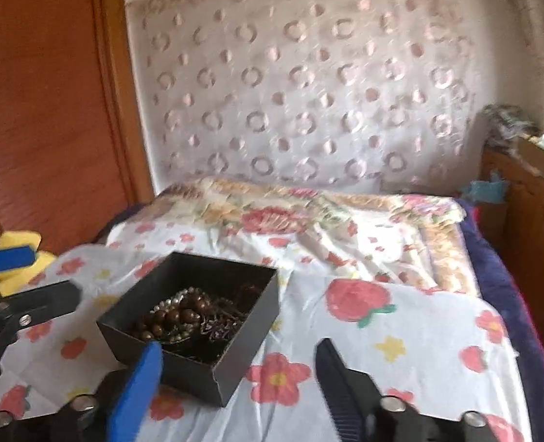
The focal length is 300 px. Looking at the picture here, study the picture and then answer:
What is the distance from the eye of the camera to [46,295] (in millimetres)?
117

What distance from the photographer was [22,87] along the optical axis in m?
0.661

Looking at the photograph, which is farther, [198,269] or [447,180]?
[447,180]

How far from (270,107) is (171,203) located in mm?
1057

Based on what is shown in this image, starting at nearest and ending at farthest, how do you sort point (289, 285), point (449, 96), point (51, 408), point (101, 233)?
1. point (51, 408)
2. point (289, 285)
3. point (101, 233)
4. point (449, 96)

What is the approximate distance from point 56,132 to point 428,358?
1197 millimetres

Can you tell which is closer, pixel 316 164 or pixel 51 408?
pixel 51 408

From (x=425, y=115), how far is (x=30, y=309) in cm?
207.9

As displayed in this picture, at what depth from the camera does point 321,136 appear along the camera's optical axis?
194.1 centimetres

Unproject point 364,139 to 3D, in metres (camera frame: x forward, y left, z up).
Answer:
(1.884, -0.620, 0.552)

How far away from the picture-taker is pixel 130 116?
193.8cm

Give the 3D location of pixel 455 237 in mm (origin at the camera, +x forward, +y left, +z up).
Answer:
(946, -671, -32)

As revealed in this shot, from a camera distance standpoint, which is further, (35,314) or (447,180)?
(447,180)

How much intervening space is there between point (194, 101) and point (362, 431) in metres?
2.214

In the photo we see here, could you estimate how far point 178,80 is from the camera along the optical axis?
76.27 inches

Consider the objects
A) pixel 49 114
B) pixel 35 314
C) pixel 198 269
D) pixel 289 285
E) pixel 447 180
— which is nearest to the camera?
pixel 35 314

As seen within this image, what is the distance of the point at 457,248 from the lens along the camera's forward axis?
89.9 cm

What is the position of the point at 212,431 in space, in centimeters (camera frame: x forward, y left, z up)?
(18.2, 4.2, -15.7)

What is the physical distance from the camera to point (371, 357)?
0.244 metres

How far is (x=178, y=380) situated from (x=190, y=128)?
2113 millimetres

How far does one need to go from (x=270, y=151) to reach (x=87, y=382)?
195.6 cm

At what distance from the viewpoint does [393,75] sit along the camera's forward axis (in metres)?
1.644

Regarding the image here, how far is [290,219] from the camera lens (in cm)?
114.3
